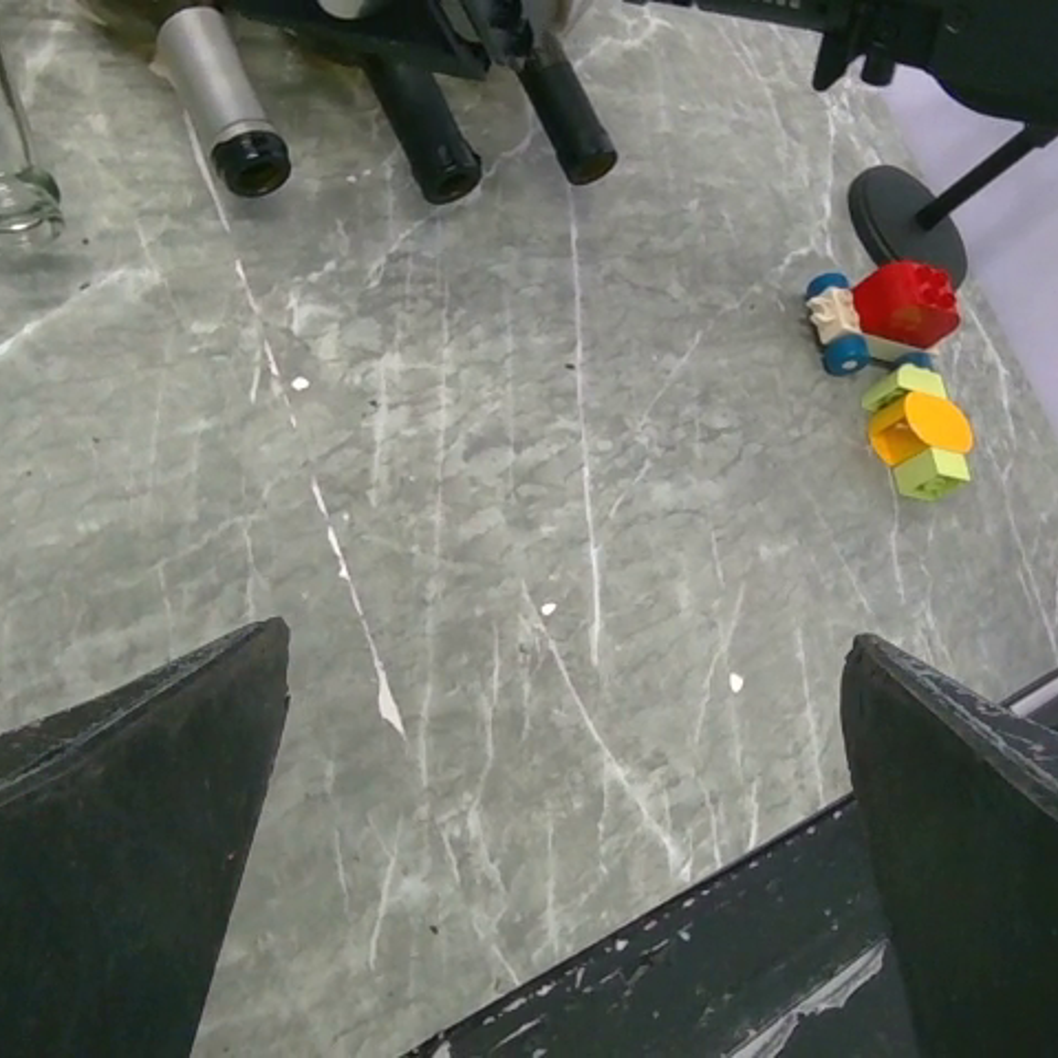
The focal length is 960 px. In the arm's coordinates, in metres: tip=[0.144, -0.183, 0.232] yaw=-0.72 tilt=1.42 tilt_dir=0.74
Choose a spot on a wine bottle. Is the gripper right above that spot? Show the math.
Wine bottle: pixel (217, 109)
Spot straight below the gripper: (201, 851)
Offset right in the picture ≈ -0.062 m
Offset up in the picture ≈ 0.260 m
Picture right, in the arm's axes = (cos(yaw), sin(yaw)) = (cos(-0.72), sin(-0.72)) = (0.752, -0.659)
Picture up, in the arm's axes = (-sin(yaw), cos(yaw)) = (0.659, 0.752)
Move = offset right * picture right + offset up * picture up = -0.062 * (0.752, -0.659) + 0.260 * (0.659, 0.752) = (0.125, 0.236) m
New position = tip + move = (0.144, -0.183) + (0.125, 0.236) = (0.269, 0.053) m
Length of the move = sqrt(0.125^2 + 0.236^2) = 0.267 m
Lined up (within 0.02 m)? 0.267 >= 0.02, so no
